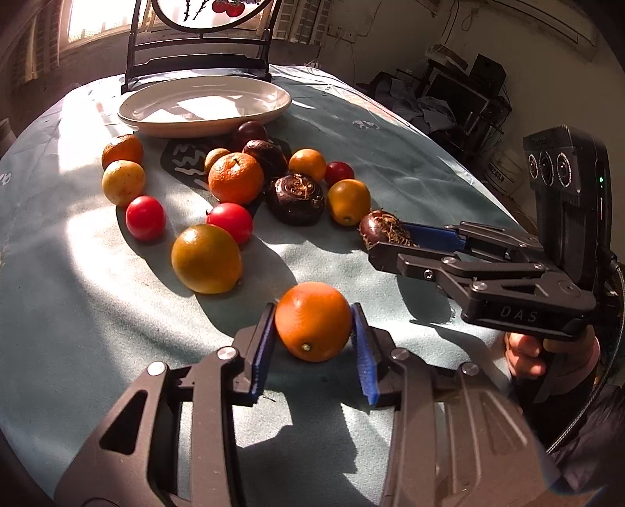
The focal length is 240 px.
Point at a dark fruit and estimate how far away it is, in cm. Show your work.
Location: (293, 197)
Endpoints: (265, 199), (324, 199)
Span in pixels = 324 - 265 = 59 px
Actual span: about 4.6 cm
Depth = focal length * actual span / span in pixels = 240 * 4.6 / 59 = 18.7 cm
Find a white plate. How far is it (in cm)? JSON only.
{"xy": [198, 106], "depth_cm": 28.7}
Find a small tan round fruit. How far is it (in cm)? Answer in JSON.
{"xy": [124, 176], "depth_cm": 13.4}
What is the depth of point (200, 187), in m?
0.187
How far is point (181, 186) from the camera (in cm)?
18.2
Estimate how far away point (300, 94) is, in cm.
42.6
